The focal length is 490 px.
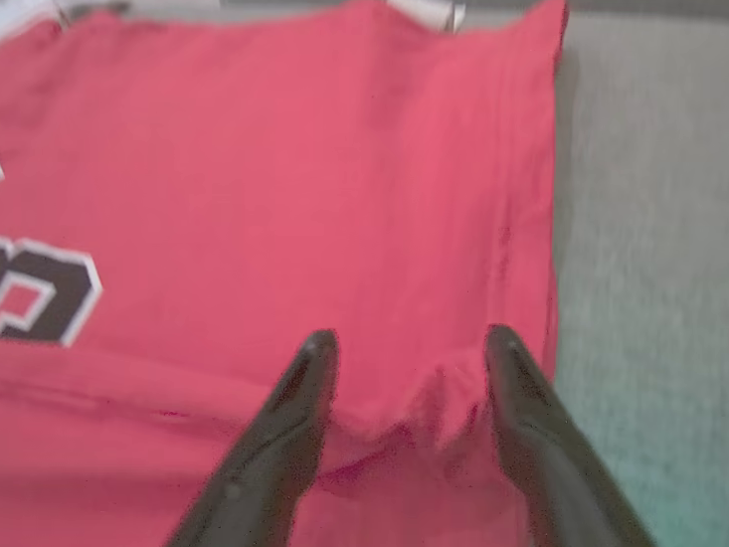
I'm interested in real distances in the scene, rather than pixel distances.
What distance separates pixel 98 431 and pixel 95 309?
4.3 cm

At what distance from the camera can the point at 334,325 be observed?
137mm

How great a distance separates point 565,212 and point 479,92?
0.171 feet

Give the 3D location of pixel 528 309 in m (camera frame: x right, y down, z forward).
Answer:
(0.043, 0.010, 0.126)

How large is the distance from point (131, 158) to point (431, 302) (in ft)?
0.440

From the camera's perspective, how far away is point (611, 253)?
0.137m

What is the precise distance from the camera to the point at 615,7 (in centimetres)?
29.8

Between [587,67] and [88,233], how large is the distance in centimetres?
19.3

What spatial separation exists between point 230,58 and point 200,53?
0.055 feet

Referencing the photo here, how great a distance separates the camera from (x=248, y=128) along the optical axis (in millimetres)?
192

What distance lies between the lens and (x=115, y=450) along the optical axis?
128mm

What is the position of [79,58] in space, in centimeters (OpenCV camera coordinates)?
(-12.8, -9.7, 23.5)

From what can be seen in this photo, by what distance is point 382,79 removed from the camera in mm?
188

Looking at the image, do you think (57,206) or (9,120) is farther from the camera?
(9,120)

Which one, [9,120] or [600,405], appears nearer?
[600,405]

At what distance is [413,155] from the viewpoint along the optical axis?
0.167m

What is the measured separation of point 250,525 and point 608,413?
90mm

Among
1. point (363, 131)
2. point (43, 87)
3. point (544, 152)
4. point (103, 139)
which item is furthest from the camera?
point (43, 87)

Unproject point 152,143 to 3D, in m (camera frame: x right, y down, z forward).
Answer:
(-0.081, -0.050, 0.200)

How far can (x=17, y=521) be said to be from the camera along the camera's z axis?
12.7 cm

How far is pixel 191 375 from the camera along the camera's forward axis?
13.6 cm

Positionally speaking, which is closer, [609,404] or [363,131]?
[609,404]

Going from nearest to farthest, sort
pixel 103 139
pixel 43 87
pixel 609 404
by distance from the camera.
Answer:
pixel 609 404, pixel 103 139, pixel 43 87
